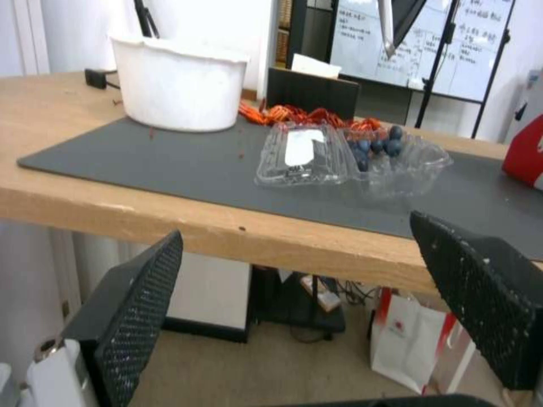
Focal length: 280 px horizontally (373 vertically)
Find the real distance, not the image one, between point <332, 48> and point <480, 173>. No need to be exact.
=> Roughly 211cm
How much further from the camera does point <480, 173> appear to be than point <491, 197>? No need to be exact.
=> Roughly 11cm
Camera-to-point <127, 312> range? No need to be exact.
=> Roughly 7cm
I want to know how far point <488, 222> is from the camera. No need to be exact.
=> Roughly 31cm
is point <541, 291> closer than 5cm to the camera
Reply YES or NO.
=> NO
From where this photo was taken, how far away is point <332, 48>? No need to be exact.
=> Roughly 235cm
